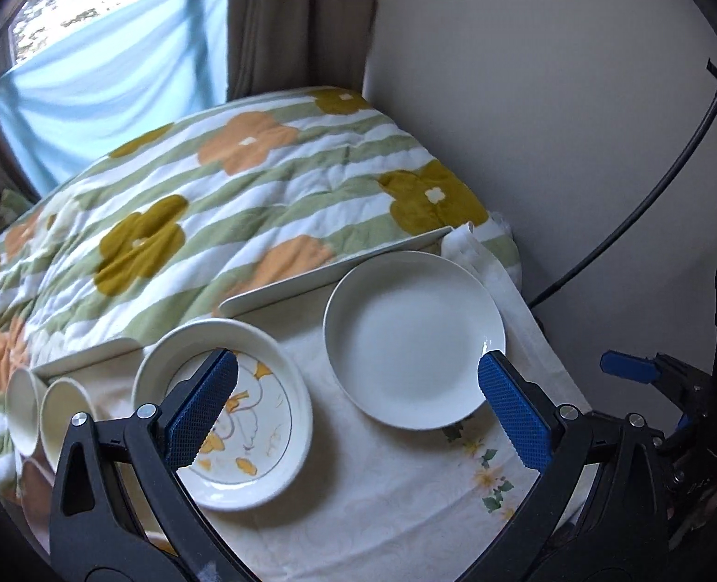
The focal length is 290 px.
<question>From this vantage point, how far off is point [219, 162]?</question>
<answer>62.5 centimetres.</answer>
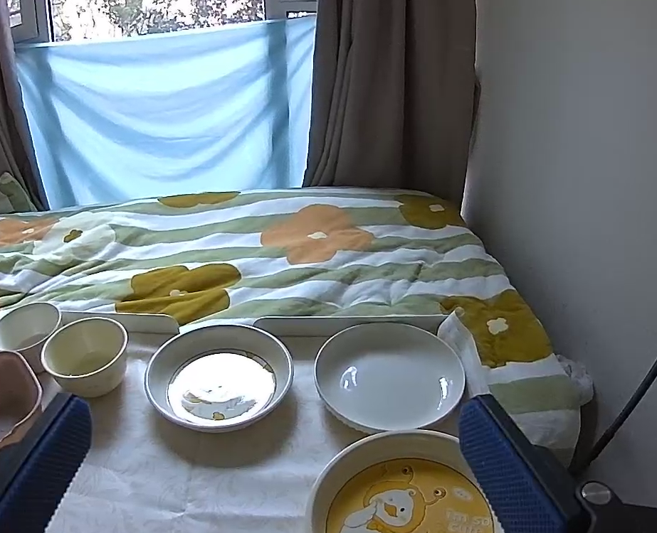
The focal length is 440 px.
<question>From this vantage point, how far off is point [85, 345]?</question>
<answer>48.9 centimetres.</answer>
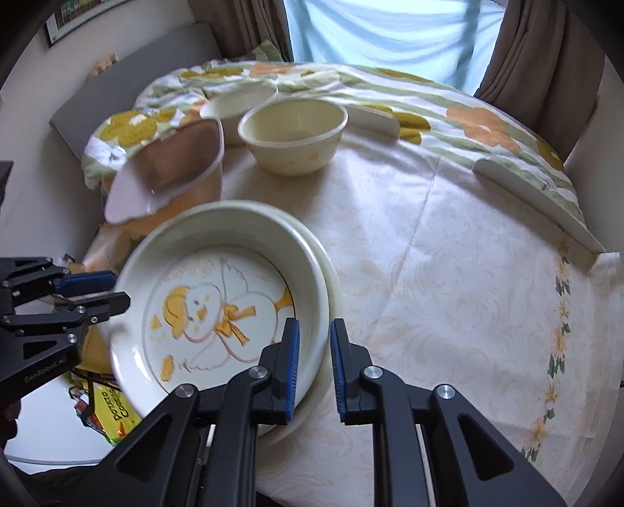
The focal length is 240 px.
<question>From this vantage point, how far off is point [371, 191]?</question>
<answer>22.1 centimetres.</answer>
